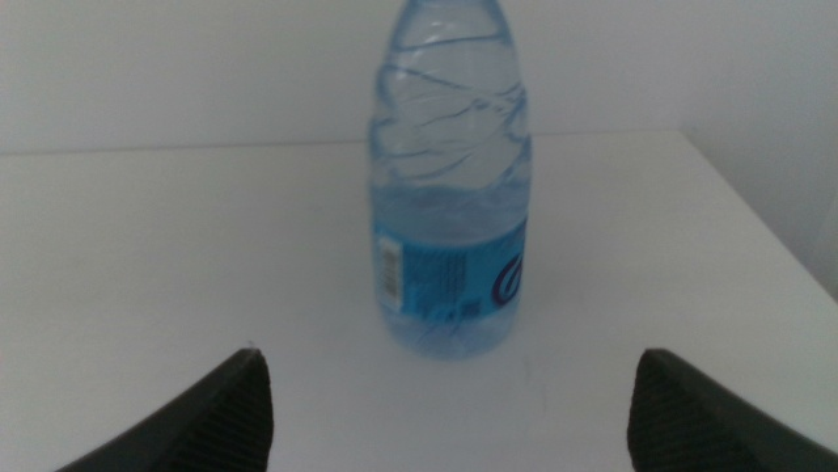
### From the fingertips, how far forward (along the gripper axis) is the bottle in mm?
107

